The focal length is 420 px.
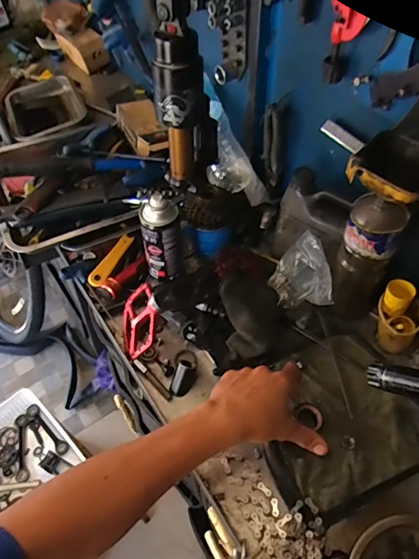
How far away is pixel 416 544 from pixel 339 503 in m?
0.10

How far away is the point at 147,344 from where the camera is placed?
0.66m

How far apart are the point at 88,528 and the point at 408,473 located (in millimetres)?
439

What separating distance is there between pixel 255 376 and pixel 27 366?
139.9 cm

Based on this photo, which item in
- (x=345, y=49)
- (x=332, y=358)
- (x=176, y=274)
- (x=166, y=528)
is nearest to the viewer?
(x=345, y=49)

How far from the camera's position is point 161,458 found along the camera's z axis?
1.343ft

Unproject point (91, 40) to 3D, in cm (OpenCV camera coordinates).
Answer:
(-34.4, -69.5, 123.8)

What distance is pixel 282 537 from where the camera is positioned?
1.741ft

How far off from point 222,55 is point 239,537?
30.91 inches

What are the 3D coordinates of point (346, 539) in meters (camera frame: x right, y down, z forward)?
(0.174, 0.330, 0.539)

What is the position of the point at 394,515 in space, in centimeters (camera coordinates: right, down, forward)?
(23.5, 29.9, 53.9)

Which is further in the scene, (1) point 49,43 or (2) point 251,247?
(1) point 49,43

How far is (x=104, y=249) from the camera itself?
0.84 metres

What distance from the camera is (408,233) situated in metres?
0.64

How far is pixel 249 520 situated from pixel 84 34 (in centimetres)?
129.6

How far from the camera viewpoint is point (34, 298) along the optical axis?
4.736ft

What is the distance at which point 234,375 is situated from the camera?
51.9cm

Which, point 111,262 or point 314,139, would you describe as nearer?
point 314,139

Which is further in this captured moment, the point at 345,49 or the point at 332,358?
the point at 332,358

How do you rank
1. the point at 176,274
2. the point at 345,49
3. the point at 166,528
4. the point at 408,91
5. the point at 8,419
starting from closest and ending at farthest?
the point at 408,91 → the point at 345,49 → the point at 176,274 → the point at 8,419 → the point at 166,528

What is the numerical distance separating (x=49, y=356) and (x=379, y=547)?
1452mm

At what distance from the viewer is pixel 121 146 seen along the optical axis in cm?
93.6

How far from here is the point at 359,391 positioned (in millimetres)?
654
